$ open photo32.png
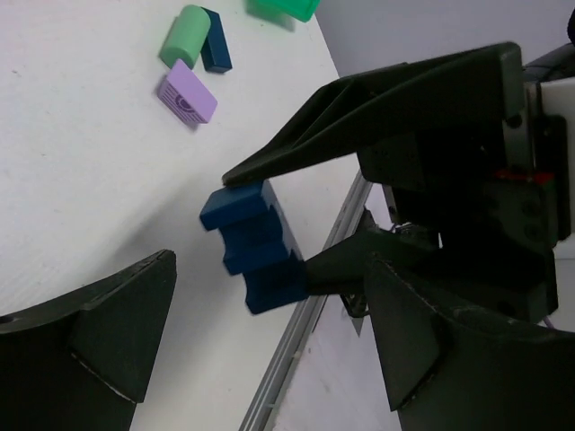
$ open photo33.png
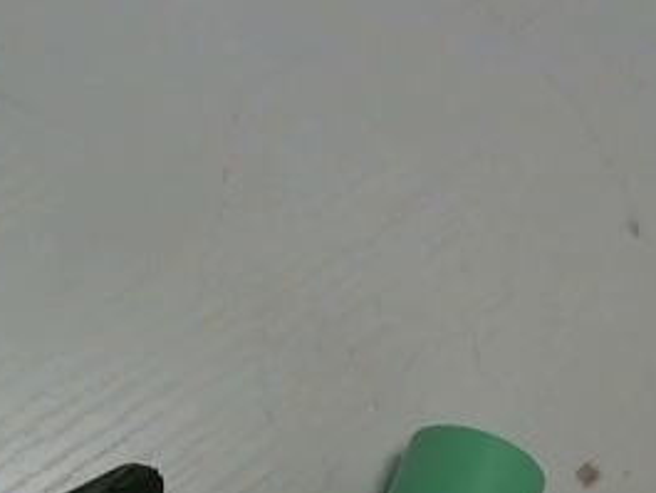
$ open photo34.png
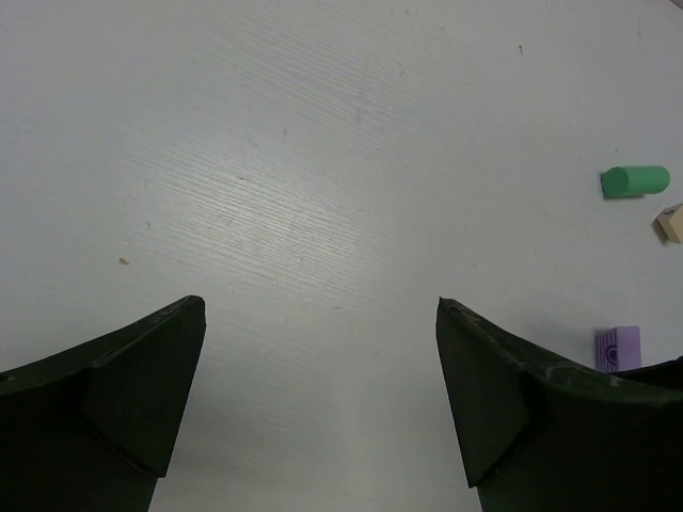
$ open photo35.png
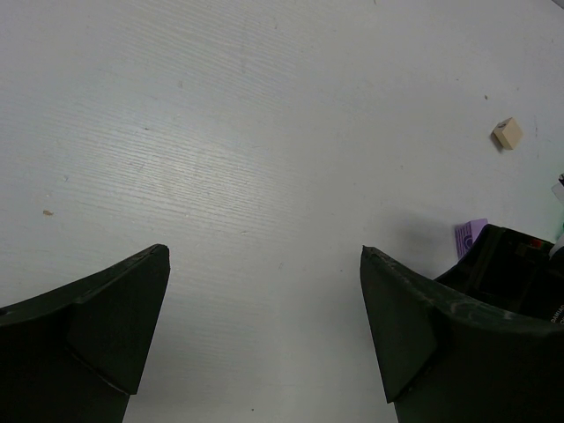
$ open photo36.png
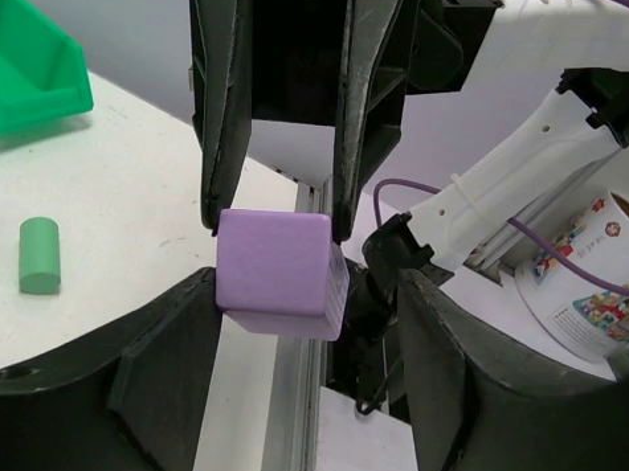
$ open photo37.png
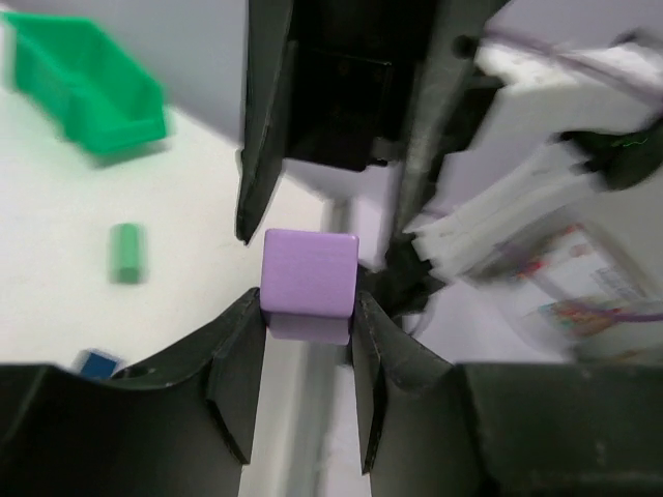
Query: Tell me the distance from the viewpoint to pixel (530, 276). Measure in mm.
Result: Roughly 860 mm.
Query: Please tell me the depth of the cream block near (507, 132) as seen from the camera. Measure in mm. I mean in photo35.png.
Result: Roughly 453 mm.
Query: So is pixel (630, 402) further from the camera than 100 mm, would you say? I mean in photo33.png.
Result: Yes.
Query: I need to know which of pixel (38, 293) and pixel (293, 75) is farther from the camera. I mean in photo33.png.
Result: Pixel (293, 75).
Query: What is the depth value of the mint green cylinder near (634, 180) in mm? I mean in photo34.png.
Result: Roughly 407 mm.
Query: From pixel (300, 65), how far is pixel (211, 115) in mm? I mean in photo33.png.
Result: Roughly 28 mm.
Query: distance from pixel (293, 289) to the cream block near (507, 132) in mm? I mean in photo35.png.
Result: Roughly 361 mm.
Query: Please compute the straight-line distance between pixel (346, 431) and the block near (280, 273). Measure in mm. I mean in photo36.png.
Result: Roughly 409 mm.
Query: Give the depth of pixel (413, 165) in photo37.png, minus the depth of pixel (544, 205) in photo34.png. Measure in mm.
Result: -266 mm.
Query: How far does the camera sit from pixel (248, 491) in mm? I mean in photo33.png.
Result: Roughly 191 mm.
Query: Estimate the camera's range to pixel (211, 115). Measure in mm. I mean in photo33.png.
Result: Roughly 225 mm.
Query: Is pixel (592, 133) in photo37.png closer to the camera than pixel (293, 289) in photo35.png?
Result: No.
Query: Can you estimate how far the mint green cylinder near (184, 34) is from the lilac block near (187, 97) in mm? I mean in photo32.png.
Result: Roughly 61 mm.
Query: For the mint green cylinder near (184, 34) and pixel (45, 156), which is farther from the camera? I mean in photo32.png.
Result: The mint green cylinder near (184, 34).
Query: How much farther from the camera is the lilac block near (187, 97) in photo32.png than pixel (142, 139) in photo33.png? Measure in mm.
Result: 92 mm.
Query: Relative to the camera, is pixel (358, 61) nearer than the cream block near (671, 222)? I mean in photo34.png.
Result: Yes.
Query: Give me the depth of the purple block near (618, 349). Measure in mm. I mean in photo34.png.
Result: Roughly 390 mm.
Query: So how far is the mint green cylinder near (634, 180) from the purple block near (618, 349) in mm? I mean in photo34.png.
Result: Roughly 165 mm.
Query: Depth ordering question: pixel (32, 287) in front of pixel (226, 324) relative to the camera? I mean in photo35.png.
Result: Yes.
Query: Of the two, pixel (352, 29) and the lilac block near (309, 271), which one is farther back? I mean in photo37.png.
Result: Pixel (352, 29).
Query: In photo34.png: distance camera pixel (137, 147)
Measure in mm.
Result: Roughly 292 mm.
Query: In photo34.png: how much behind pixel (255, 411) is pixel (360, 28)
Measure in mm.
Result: Roughly 49 mm.
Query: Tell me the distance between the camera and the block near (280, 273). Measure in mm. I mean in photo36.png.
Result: Roughly 133 mm.
